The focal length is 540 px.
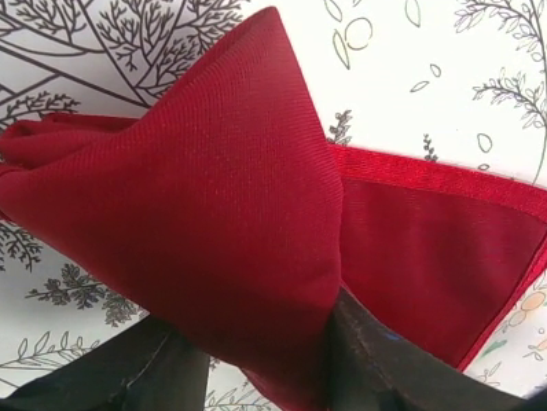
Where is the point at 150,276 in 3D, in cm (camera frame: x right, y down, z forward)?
(-2.5, 1.5, 10.9)

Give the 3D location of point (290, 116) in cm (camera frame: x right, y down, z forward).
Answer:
(0.3, -1.8, 11.0)

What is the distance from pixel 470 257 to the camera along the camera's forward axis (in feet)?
0.60

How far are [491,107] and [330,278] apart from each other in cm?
6.9

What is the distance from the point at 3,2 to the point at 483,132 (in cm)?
12.5

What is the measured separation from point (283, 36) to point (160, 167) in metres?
0.04

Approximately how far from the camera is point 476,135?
155 millimetres

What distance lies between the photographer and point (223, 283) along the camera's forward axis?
113 mm

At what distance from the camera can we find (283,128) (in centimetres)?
10.9

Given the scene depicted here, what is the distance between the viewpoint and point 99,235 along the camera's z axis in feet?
0.33

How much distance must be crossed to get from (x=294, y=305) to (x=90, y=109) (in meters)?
0.06

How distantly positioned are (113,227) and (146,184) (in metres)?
0.01

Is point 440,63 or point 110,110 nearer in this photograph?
point 110,110

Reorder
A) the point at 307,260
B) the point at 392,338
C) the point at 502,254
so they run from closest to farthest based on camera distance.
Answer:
the point at 392,338 < the point at 307,260 < the point at 502,254

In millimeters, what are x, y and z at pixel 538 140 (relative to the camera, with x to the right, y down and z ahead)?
(82, -20, 167)

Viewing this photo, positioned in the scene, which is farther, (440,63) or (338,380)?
(440,63)

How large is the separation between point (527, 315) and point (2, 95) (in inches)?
8.49

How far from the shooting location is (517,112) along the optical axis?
156 millimetres

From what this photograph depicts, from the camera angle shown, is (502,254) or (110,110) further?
(502,254)

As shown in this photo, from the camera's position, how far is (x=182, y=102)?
3.87 inches

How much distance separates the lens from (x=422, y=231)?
6.65 inches

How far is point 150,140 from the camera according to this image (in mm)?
96

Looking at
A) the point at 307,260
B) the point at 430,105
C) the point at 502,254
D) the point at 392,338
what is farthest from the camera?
the point at 502,254
